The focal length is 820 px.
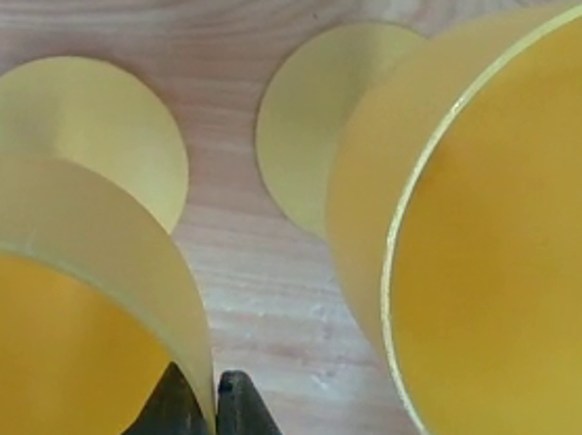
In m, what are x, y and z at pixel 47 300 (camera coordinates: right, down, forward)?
(-0.056, 0.019, 0.181)

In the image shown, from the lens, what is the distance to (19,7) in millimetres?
258

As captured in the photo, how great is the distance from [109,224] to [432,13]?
0.18m

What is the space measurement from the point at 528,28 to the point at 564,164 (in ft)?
0.29

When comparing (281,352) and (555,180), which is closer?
(555,180)

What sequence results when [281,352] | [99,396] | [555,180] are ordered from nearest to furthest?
[99,396], [555,180], [281,352]

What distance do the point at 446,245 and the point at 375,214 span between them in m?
0.11

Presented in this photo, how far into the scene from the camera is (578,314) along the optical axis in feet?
0.61

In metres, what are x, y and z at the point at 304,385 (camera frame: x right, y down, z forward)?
(0.005, 0.062, 0.299)

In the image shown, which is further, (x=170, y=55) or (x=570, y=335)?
(x=170, y=55)

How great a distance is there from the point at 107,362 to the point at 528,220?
0.11 meters

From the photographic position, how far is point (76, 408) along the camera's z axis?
175 millimetres

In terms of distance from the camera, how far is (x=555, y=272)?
0.653 ft

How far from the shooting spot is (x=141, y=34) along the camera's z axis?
0.871 ft

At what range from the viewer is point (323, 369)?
29.9 centimetres

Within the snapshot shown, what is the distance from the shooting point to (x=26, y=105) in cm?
26.3

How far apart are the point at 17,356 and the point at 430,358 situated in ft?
0.31

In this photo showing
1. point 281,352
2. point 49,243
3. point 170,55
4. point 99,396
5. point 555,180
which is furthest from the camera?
point 281,352

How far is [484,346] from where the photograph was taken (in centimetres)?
19.4

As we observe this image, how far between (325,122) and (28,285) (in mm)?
131

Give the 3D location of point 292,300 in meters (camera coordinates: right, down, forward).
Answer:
(0.000, 0.030, 0.292)

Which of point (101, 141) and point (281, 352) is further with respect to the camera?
point (281, 352)

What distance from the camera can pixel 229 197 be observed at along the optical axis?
0.921ft
